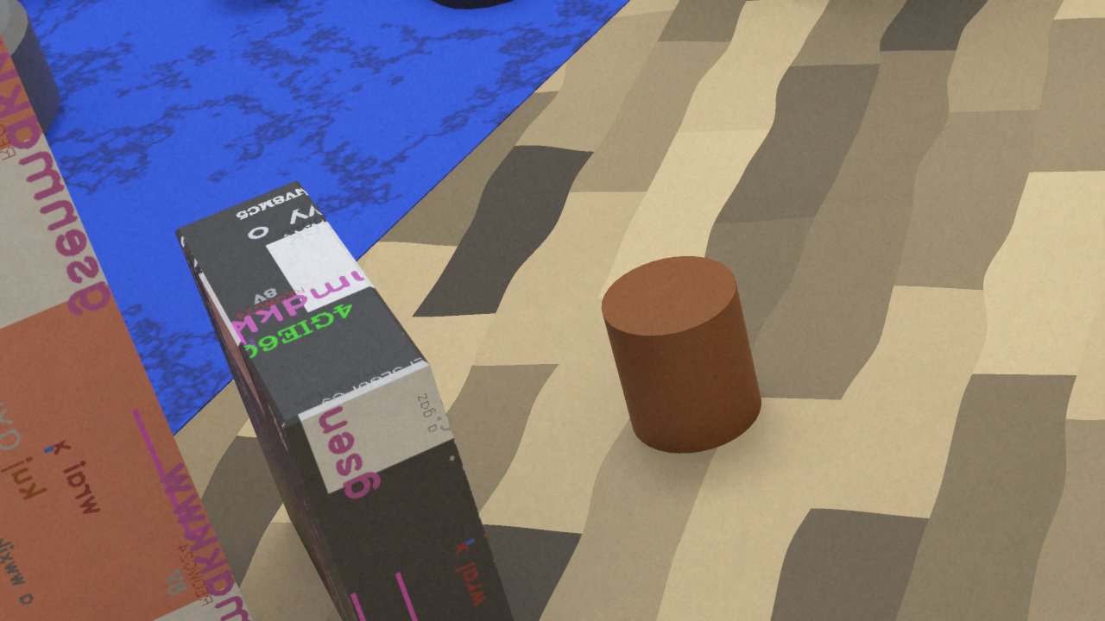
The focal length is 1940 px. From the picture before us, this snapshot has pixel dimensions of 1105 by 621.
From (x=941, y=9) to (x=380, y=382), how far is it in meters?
0.272

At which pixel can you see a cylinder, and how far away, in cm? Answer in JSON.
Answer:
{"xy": [682, 354], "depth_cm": 38.1}

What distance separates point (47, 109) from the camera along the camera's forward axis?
0.588 metres

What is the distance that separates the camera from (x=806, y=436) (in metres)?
0.390

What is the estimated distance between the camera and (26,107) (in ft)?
0.934

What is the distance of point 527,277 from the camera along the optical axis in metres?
0.464

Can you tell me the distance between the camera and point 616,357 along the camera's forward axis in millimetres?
391

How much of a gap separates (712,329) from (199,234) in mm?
101

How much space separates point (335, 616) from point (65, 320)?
10.1 cm

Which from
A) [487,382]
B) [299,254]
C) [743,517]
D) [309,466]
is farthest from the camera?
[487,382]

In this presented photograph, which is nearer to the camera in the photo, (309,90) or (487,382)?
(487,382)

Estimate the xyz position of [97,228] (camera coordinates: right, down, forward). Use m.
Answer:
(-0.125, -0.023, 0.535)

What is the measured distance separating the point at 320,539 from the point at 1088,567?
5.30 inches

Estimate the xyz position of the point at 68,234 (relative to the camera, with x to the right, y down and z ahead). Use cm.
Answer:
(-7.4, -1.2, 29.6)

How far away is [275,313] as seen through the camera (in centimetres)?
33.3

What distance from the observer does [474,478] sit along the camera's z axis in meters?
0.404

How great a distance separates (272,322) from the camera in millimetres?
331

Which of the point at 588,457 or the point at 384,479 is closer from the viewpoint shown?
the point at 384,479
